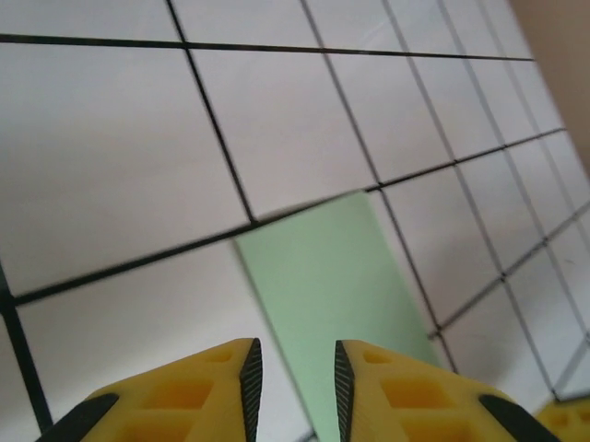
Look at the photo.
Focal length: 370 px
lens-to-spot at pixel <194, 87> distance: 18 centimeters
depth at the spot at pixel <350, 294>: 20 centimeters
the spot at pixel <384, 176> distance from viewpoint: 24 centimeters
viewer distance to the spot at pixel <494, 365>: 25 centimeters
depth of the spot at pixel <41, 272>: 13 centimeters
